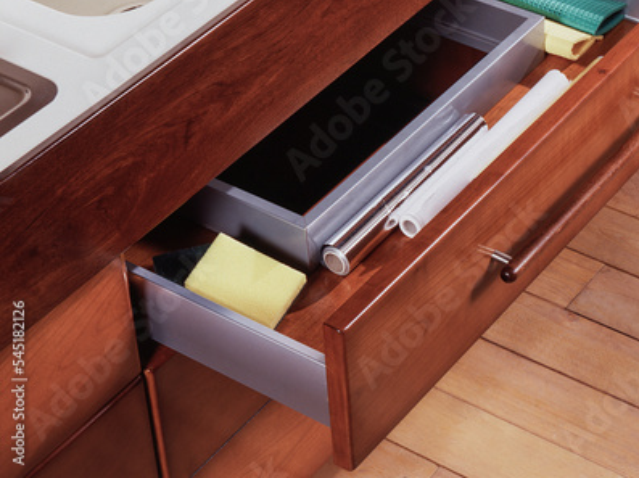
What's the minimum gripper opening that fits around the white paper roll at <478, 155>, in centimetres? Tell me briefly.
The white paper roll at <478, 155> measures 3.3cm across.

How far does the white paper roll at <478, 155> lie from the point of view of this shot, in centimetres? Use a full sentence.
From where the picture was taken, the white paper roll at <478, 155> is about 224.6cm away.

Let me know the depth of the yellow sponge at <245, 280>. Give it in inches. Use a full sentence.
Seen from the camera, the yellow sponge at <245, 280> lies at a depth of 84.1in.

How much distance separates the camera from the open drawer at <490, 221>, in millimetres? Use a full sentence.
The camera is separated from the open drawer at <490, 221> by 2162mm.

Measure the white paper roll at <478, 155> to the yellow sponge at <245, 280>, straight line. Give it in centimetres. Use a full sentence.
The estimated distance from the yellow sponge at <245, 280> to the white paper roll at <478, 155> is 30.8cm.

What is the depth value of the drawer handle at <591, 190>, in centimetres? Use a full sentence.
From the lens, the drawer handle at <591, 190> is about 231.1cm away.

